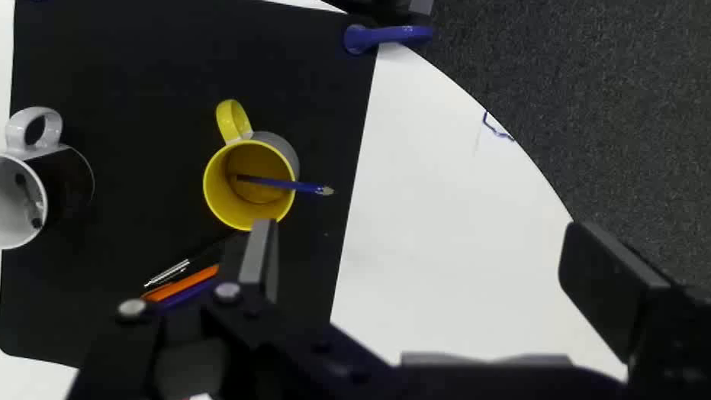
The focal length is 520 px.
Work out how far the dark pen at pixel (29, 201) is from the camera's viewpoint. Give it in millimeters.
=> 497 millimeters
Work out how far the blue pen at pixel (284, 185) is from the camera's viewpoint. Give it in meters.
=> 0.45 meters
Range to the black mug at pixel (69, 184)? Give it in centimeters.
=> 49 centimeters
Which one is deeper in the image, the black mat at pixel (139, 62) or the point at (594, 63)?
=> The point at (594, 63)
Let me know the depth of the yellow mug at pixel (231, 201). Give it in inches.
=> 20 inches
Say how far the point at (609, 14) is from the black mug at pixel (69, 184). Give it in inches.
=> 49 inches
